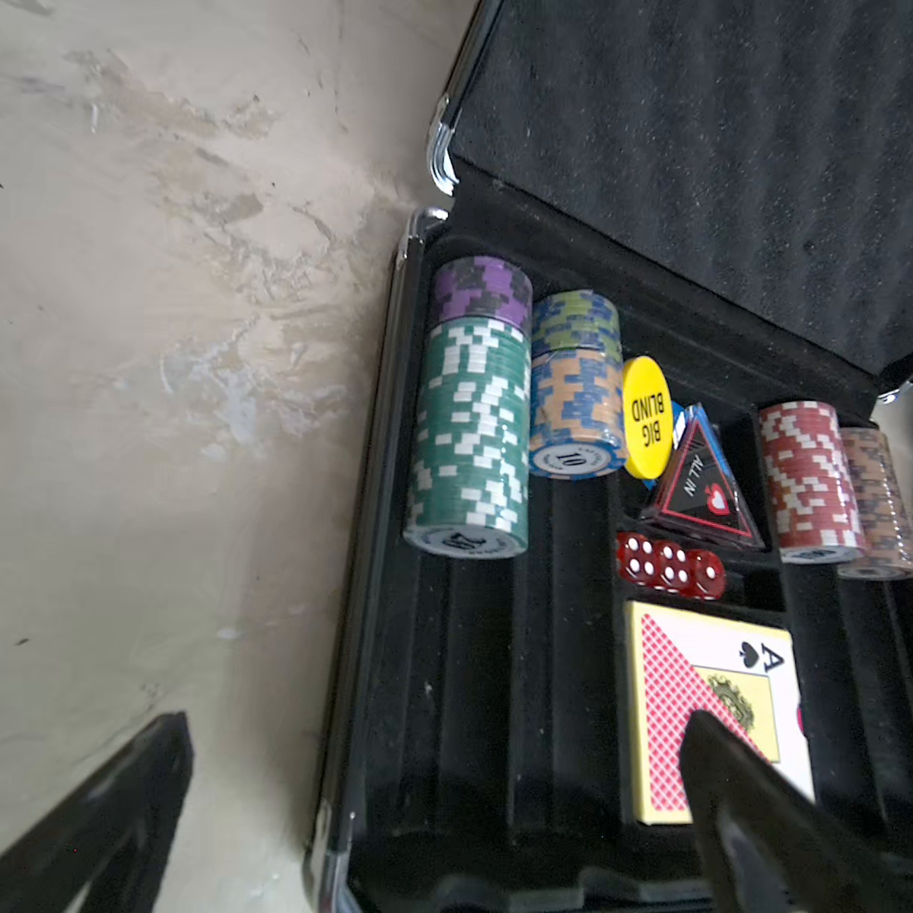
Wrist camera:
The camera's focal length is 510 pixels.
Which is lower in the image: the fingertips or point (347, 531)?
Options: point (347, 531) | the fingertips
the fingertips
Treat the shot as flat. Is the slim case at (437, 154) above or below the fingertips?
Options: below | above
above
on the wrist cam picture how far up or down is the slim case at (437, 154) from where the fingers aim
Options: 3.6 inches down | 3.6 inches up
3.6 inches up
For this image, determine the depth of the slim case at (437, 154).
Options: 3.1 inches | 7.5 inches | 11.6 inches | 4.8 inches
7.5 inches
